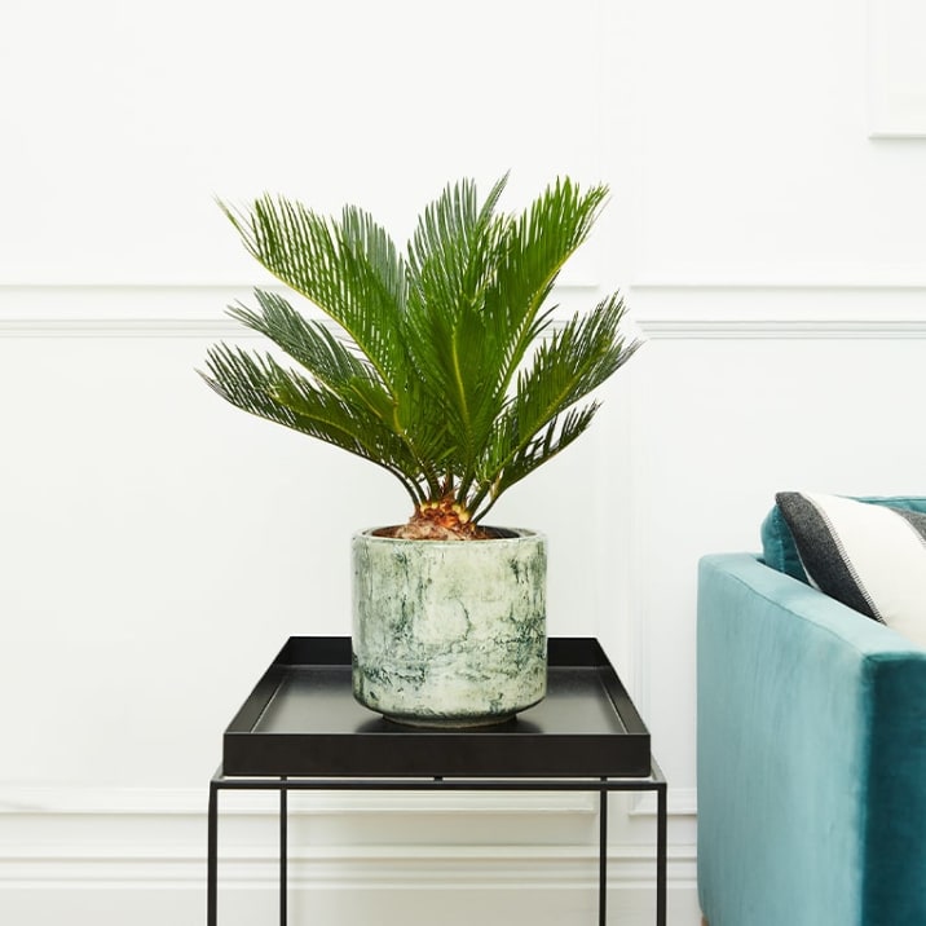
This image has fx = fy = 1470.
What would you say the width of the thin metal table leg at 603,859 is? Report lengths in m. 0.01
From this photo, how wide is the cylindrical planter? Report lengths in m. 0.20
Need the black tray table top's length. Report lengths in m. 0.42
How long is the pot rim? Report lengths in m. 0.21
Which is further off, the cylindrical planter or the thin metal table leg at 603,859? thin metal table leg
